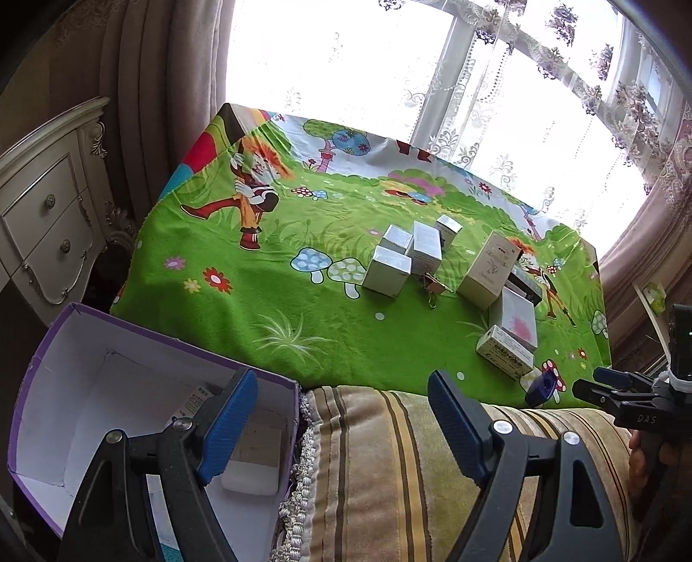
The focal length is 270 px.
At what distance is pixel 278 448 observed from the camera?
255 mm

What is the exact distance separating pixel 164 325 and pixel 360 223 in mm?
309

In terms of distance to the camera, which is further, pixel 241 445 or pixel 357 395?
pixel 241 445

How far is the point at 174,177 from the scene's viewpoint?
10.48 inches

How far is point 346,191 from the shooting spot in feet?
1.549

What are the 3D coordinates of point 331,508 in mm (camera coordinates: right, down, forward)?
(-5, 118, 116)

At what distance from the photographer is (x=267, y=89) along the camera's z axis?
1.754 feet

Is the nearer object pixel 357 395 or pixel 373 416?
pixel 373 416

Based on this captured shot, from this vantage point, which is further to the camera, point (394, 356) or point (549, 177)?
point (549, 177)

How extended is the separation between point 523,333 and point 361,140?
1.893 feet

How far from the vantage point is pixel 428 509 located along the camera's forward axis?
0.346 ft

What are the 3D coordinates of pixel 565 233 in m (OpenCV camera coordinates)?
(0.604, -0.175, 0.510)

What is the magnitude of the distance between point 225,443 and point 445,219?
429mm

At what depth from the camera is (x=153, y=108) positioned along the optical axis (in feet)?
1.153

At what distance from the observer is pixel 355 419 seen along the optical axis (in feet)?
0.596

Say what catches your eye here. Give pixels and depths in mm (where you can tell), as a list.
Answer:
- purple-edged white box [108,389]
- tan box [491,268]: 307 mm
- printed box [506,350]: 259 mm
- cream dresser [43,225]

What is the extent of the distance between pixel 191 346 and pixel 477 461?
0.229 m

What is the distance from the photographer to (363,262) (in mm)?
341
